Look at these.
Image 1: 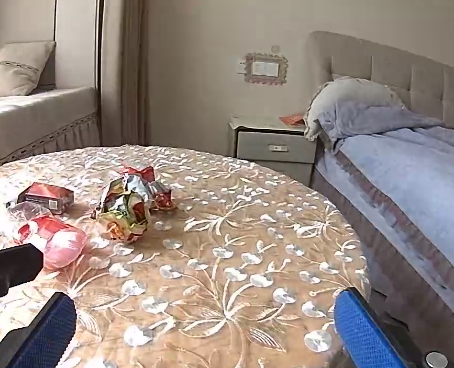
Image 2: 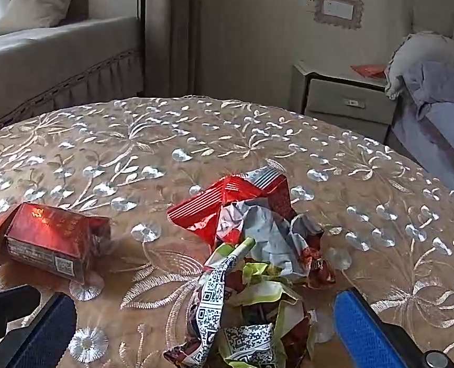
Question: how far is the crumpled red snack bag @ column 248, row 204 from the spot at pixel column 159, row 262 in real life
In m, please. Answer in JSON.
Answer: {"estimate_m": 0.08}

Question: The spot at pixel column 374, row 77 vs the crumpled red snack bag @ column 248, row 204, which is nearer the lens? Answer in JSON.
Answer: {"estimate": "crumpled red snack bag @ column 248, row 204"}

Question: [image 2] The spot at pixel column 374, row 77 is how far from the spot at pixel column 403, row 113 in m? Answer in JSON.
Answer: {"estimate_m": 0.27}

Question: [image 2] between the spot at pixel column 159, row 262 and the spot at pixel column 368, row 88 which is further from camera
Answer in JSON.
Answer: {"estimate": "spot at pixel column 368, row 88"}

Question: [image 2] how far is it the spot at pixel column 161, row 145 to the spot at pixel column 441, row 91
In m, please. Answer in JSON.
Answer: {"estimate_m": 1.31}

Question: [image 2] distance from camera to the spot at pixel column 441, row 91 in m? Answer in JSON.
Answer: {"estimate_m": 1.14}

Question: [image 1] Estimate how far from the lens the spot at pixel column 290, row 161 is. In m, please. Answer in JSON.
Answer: {"estimate_m": 1.78}

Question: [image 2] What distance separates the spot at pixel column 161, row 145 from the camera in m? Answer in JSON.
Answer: {"estimate_m": 0.38}

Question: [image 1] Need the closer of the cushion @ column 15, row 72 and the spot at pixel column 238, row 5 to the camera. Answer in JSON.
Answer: {"estimate": "cushion @ column 15, row 72"}

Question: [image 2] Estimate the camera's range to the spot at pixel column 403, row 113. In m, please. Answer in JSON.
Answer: {"estimate_m": 1.34}

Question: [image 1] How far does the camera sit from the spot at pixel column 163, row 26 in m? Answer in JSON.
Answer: {"estimate_m": 1.83}

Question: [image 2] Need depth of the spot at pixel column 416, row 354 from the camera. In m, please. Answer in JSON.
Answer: {"estimate_m": 0.07}

